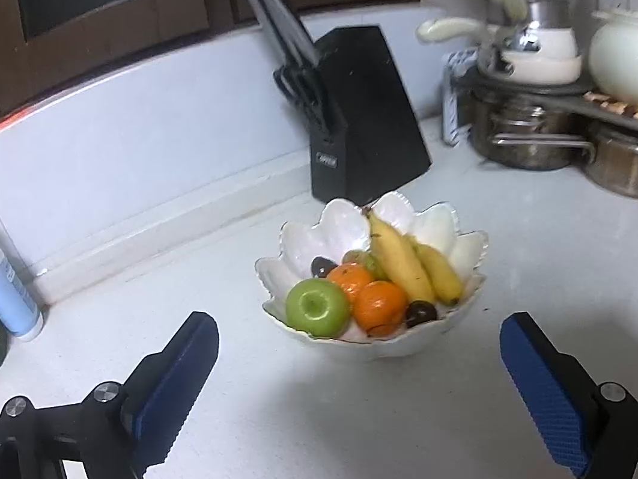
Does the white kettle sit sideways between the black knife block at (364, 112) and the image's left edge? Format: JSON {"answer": "no"}
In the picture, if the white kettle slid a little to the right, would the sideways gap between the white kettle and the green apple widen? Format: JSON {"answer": "yes"}
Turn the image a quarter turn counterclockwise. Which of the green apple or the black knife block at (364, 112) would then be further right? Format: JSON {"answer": "the green apple"}
